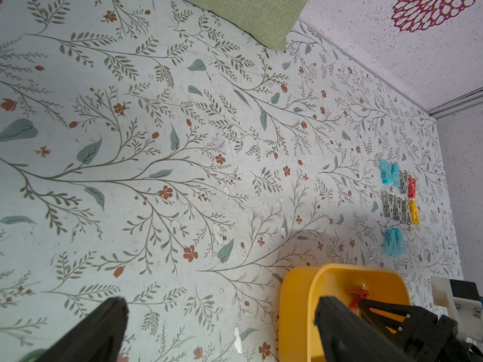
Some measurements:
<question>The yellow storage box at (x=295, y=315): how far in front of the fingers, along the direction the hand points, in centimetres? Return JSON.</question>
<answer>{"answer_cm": 11.3}</answer>
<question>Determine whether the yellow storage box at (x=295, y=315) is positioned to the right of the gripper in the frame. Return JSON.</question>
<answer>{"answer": true}</answer>
